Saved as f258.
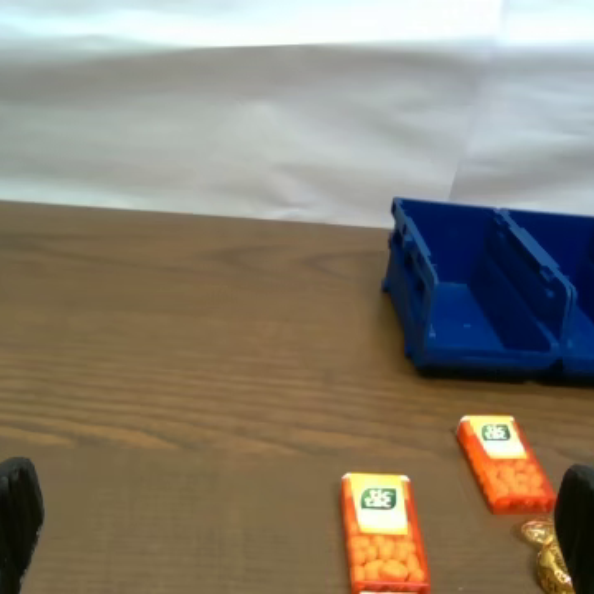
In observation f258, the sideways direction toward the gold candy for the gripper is right.
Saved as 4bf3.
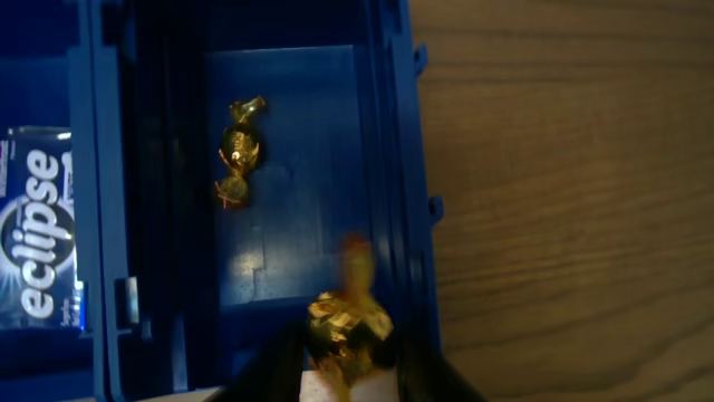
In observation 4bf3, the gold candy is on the left.
